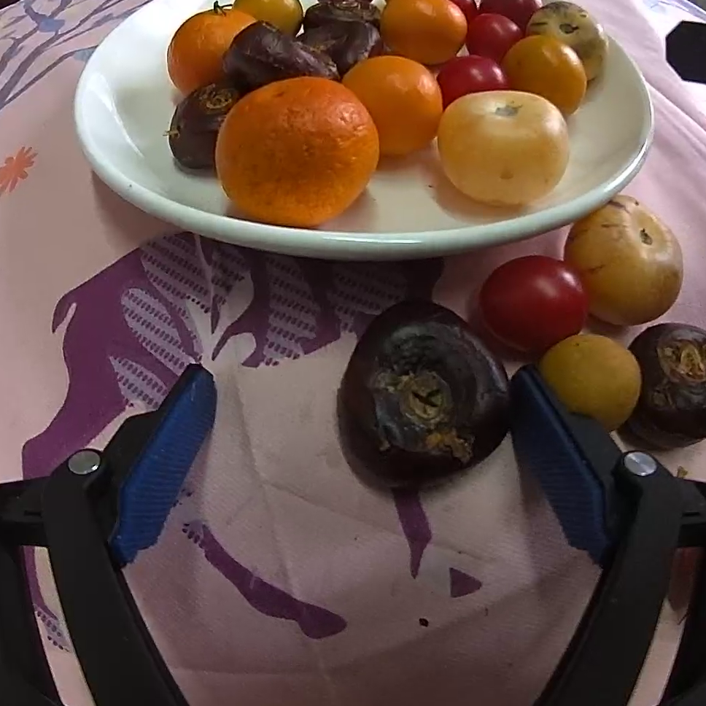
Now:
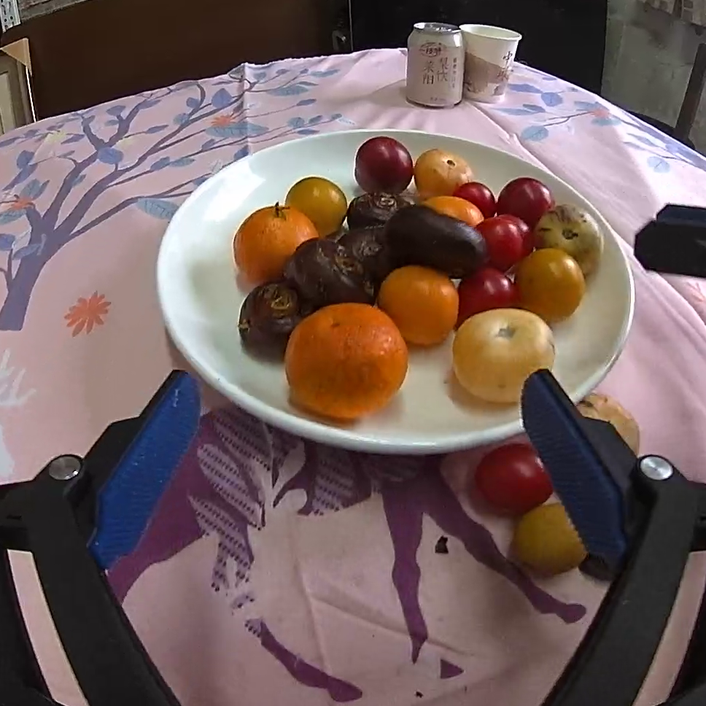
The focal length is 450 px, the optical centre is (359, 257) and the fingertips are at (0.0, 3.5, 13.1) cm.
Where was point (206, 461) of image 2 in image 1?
[131, 309]
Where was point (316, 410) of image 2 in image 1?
[260, 216]
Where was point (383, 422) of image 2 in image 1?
[350, 227]
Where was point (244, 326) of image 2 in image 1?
[174, 132]
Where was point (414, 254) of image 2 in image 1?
[383, 45]
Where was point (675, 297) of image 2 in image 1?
[691, 124]
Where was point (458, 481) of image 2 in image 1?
[457, 307]
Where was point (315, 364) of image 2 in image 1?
[248, 137]
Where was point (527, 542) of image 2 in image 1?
[555, 381]
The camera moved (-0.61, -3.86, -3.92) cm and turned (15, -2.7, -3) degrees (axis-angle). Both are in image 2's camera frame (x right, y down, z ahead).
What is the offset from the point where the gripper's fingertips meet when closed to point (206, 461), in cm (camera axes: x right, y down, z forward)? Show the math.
In image 1: (131, 309)
Lens distortion: significant, but it mostly cancels in the depth
Corrected for the turn = (131, 309) rotated by (-15, 2.7, 3) degrees = (138, 420)
Parallax in x = 138 - 206 = -68 px
Pixels from centre = 138 - 359 = -221 px
Depth = (focal length * move right - pixels from centre * move ahead) / parallax = (450 * (-0.61) - (-221) * (-3.92)) / (-68) = (-274.5 - 866.32) / (-68) = -1140.82 / (-68) = 16.8 cm
Right of the camera ~ -6.5 cm
Down from the camera ~ 8.6 cm
Offset = (right, down, depth) - fingertips = (-6.5, 8.6, 16.8) - (0.0, 3.5, 13.1) = (-6.5, 5.1, 3.7) cm
Between the fingers? no
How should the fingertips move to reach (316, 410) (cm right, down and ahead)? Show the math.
In image 1: (260, 216)
Lens distortion: too large to triangulate
Depth ~ 16.0 cm
Right of the camera ~ -1.6 cm
Down from the camera ~ 5.7 cm
Offset = (right, down, depth) - fingertips = (-1.6, 5.7, 16.0) - (0.0, 3.5, 13.1) = (-1.6, 2.2, 2.9) cm
Between the fingers? no
